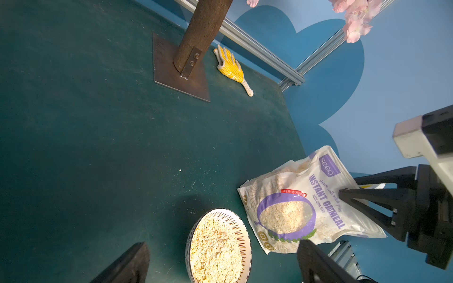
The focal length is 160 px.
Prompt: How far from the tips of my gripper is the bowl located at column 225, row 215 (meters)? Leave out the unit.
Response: 0.173

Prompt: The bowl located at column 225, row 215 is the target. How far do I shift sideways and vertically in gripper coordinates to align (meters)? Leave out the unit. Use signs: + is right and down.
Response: 0.004, 0.116

